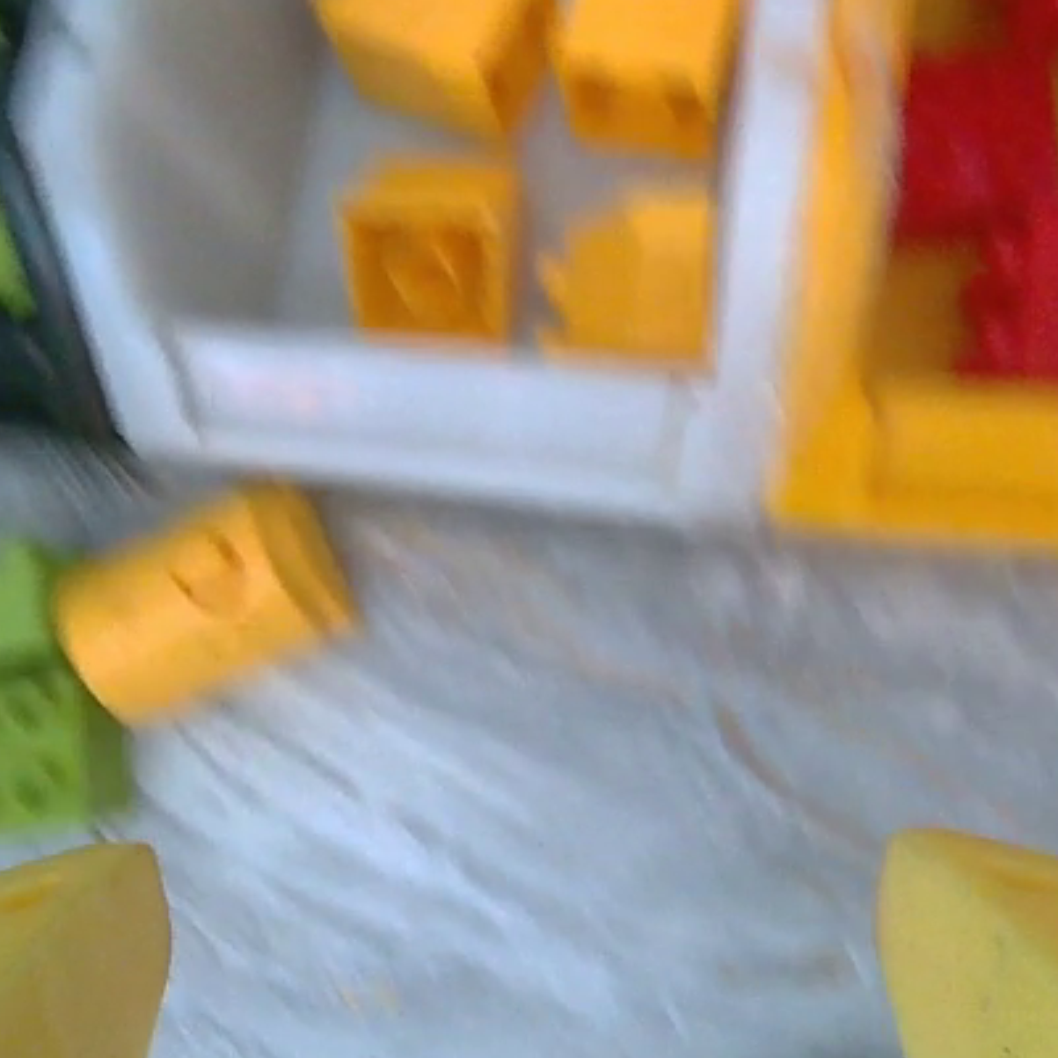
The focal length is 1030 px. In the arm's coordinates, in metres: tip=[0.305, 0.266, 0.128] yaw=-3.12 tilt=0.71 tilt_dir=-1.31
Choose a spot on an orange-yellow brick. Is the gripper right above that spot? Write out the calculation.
Orange-yellow brick: pixel (434, 1)
Where the gripper would land: (635, 818)
Offset right in the image ≈ -0.029 m
Offset up in the image ≈ 0.158 m
Image right, in the arm's axes = (cos(yaw), sin(yaw)) = (cos(-3.12), sin(-3.12)) = (-1.000, -0.022)
Image up, in the arm's axes = (-sin(yaw), cos(yaw)) = (0.022, -1.000)
Move = offset right × image right + offset up × image up = -0.029 × (-1.000, -0.022) + 0.158 × (0.022, -1.000) = (0.032, -0.157) m
Target = tip + move = (0.305, 0.266) + (0.032, -0.157) = (0.337, 0.109) m
Distance to move = √(0.032² + (-0.157)²) = 0.160 m
Lined up (within 0.02 m)? 0.160 ≥ 0.02, so no
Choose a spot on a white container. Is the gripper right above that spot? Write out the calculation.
White container: pixel (193, 125)
Where the gripper would land: (635, 818)
Offset right in the image ≈ -0.070 m
Offset up in the image ≈ 0.126 m
Image right, in the arm's axes = (cos(yaw), sin(yaw)) = (cos(-3.12), sin(-3.12)) = (-1.000, -0.022)
Image up, in the arm's axes = (-sin(yaw), cos(yaw)) = (0.022, -1.000)
Move = offset right × image right + offset up × image up = -0.070 × (-1.000, -0.022) + 0.126 × (0.022, -1.000) = (0.073, -0.124) m
Target = tip + move = (0.305, 0.266) + (0.073, -0.124) = (0.378, 0.142) m
Distance to move = √(0.073² + (-0.124)²) = 0.144 m
Lined up (within 0.02 m)? 0.144 ≥ 0.02, so no
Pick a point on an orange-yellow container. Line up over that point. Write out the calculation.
Orange-yellow container: pixel (903, 449)
Where the gripper would land: (635, 818)
Offset right in the image ≈ 0.049 m
Offset up in the image ≈ 0.057 m
Image right, in the arm's axes = (cos(yaw), sin(yaw)) = (cos(-3.12), sin(-3.12)) = (-1.000, -0.022)
Image up, in the arm's axes = (-sin(yaw), cos(yaw)) = (0.022, -1.000)
Move = offset right × image right + offset up × image up = 0.049 × (-1.000, -0.022) + 0.057 × (0.022, -1.000) = (-0.048, -0.058) m
Target = tip + move = (0.305, 0.266) + (-0.048, -0.058) = (0.257, 0.208) m
Distance to move = √((-0.048)² + (-0.058)²) = 0.075 m
Already lined up (within 0.02 m)? 0.075 ≥ 0.02, so no
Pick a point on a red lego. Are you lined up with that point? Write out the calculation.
Red lego: pixel (977, 164)
Where the gripper would land: (635, 818)
Offset right in the image ≈ 0.072 m
Offset up in the image ≈ 0.116 m
Image right, in the arm's axes = (cos(yaw), sin(yaw)) = (cos(-3.12), sin(-3.12)) = (-1.000, -0.022)
Image up, in the arm's axes = (-sin(yaw), cos(yaw)) = (0.022, -1.000)
Move = offset right × image right + offset up × image up = 0.072 × (-1.000, -0.022) + 0.116 × (0.022, -1.000) = (-0.069, -0.118) m
Target = tip + move = (0.305, 0.266) + (-0.069, -0.118) = (0.236, 0.148) m
Distance to move = √((-0.069)² + (-0.118)²) = 0.137 m
Lined up (within 0.02 m)? 0.137 ≥ 0.02, so no
